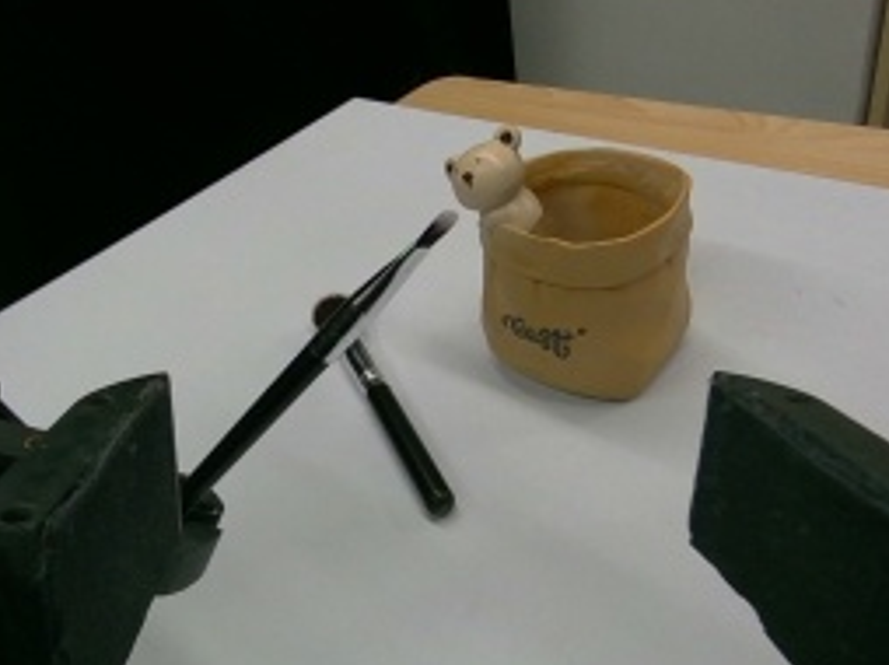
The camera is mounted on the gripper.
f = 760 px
the cup at 582,271 est. width (centimeters) = 7.4
the cup at 582,271 depth (from camera) (centimeters) = 26.7
